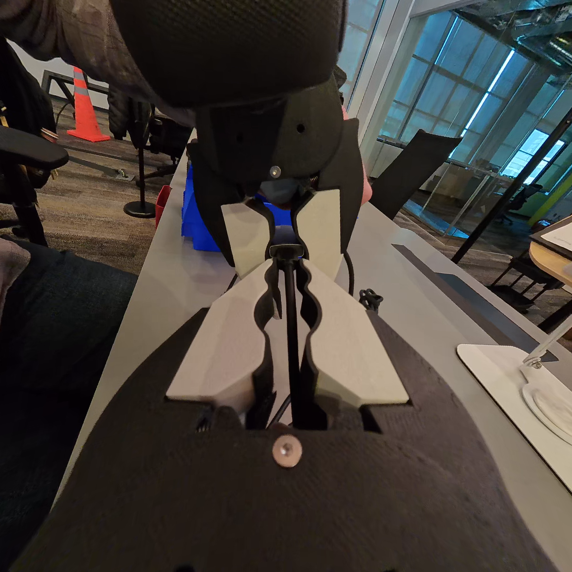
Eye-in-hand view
Prompt: I'd like the distance from the camera to the surface at (483,81). [millimeters] Answer in JSON.
Response: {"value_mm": 4518}

Prompt: Estimate how far the surface at (355,144) lies from the surface at (428,22) in the physical scene. [millimeters] Answer in JSON.
Response: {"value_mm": 6073}

Prompt: So how far is the surface at (483,81) from the surface at (557,352)? [millimeters] Answer in JSON.
Response: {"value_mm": 6535}

Prompt: Not the pixel distance, the real one: how far is the surface at (322,419) from the surface at (6,356)? [millimeters] Answer in JSON.
Response: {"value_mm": 328}

